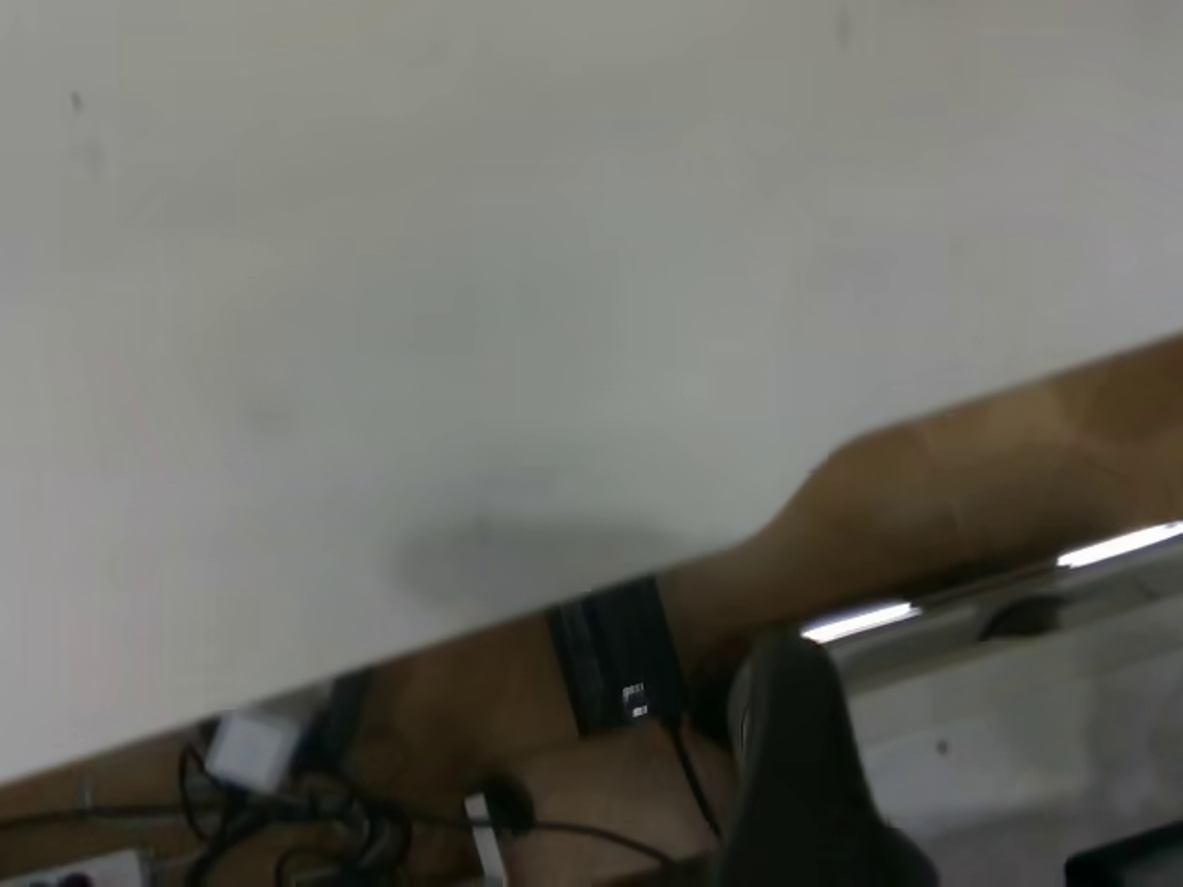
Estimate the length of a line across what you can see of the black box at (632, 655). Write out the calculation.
Real span: about 12.6 cm
Opposite edges: (564, 675), (671, 644)
Span in the image = sqrt((671 - 564)^2 + (675 - 644)^2) = 111 px
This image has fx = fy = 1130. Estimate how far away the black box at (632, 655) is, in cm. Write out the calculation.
Depth = focal length * real span / span in the image = 1130 * 12.6 / 111 = 128.3 cm
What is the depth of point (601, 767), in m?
1.345
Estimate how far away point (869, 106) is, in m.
0.428
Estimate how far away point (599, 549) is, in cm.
42.1
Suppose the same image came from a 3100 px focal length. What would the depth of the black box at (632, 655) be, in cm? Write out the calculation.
Depth = focal length * real span / span in the image = 3100 * 12.6 / 111 = 351.9 cm
